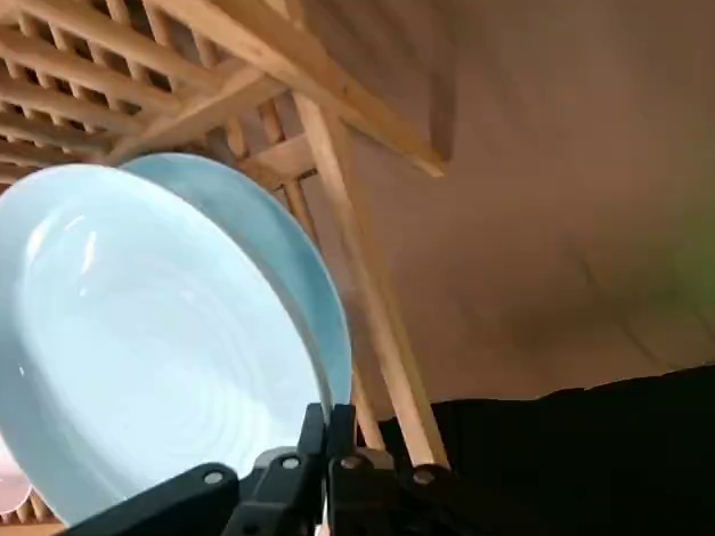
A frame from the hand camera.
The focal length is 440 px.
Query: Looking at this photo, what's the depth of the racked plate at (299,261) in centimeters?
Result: roughly 18.9 centimetres
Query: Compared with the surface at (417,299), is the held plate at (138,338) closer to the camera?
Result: yes
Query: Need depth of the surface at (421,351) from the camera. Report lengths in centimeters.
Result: roughly 58.2 centimetres
